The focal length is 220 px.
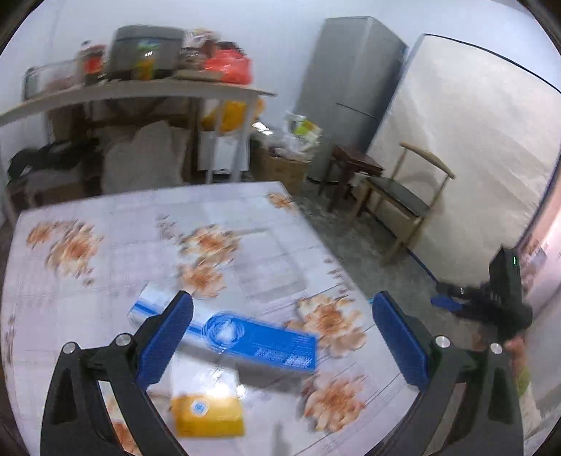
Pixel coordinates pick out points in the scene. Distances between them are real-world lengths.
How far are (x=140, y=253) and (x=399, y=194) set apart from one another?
4.208 ft

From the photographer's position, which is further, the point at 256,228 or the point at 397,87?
the point at 397,87

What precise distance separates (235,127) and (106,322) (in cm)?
157.0

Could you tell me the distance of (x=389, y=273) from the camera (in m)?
1.210

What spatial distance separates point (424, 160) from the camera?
51.95 inches

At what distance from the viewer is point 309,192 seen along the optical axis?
175.4 cm

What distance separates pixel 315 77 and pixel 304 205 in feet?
4.036

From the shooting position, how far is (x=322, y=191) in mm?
1814

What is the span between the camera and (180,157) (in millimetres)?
1161

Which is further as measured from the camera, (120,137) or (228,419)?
(120,137)

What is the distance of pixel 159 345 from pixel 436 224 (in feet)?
5.429

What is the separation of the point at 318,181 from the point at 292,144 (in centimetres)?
49.5

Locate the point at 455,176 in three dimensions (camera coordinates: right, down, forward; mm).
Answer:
(1187, -360, 1137)

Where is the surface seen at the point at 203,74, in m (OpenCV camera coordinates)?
(-0.228, -0.458, 0.520)

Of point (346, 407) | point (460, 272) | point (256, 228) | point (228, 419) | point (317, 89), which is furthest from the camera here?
point (317, 89)

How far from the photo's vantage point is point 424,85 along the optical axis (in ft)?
4.010

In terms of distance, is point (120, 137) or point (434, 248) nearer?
point (120, 137)

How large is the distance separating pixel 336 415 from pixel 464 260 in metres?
1.475

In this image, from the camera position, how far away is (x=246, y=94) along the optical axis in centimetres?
62.9

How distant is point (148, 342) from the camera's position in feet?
0.209

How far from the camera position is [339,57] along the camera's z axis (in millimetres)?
1392

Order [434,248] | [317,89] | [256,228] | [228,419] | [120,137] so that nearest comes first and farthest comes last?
1. [228,419]
2. [256,228]
3. [120,137]
4. [434,248]
5. [317,89]

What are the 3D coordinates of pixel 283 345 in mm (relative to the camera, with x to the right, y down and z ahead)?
(3, 115, 198)
